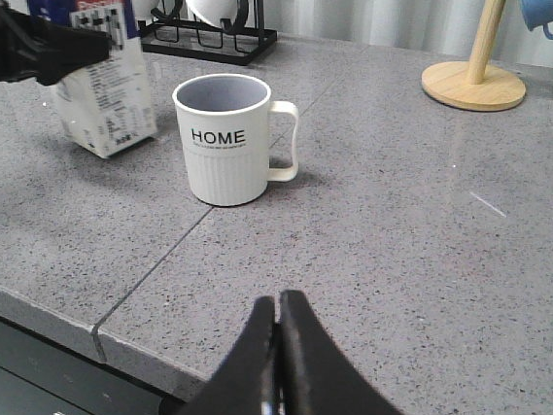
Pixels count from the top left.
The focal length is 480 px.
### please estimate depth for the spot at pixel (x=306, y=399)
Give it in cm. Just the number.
7.2

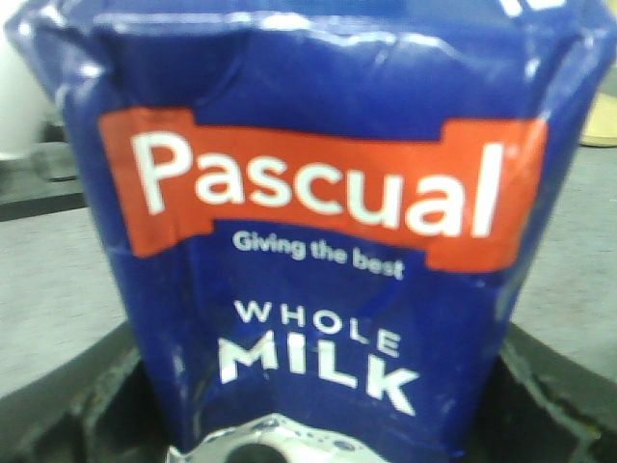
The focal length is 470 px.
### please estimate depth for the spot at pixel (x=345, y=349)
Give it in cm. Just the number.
7.1

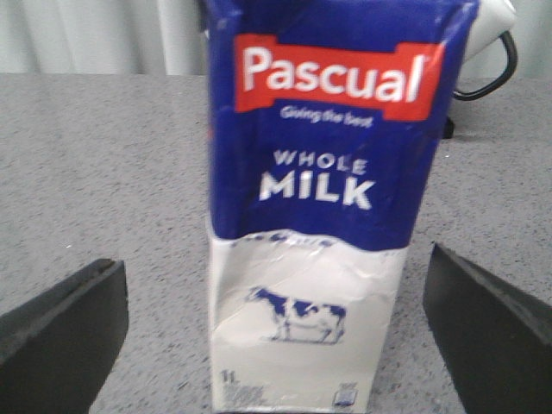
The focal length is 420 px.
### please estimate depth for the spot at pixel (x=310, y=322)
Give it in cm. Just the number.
16.8

